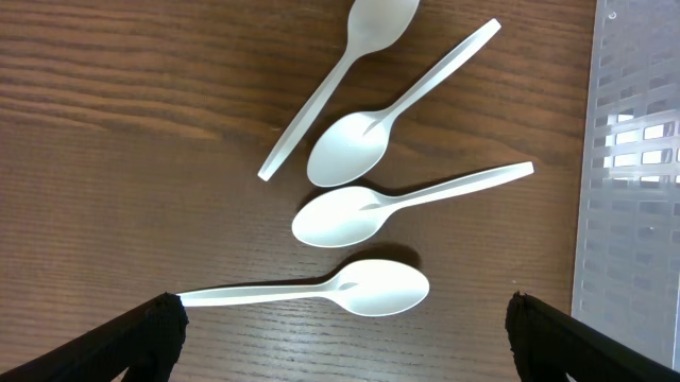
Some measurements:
Measured only along the gripper's pointing direction, how far away from the fingertips is the large spoon at (376, 288)? (Unit: cm) Tell me briefly.
Answer: Still 10.4 centimeters.
Sideways move to line up with the large spoon at (376, 288), please. (Unit: cm) Tell me briefly.
Answer: It's 2.3 centimeters right.
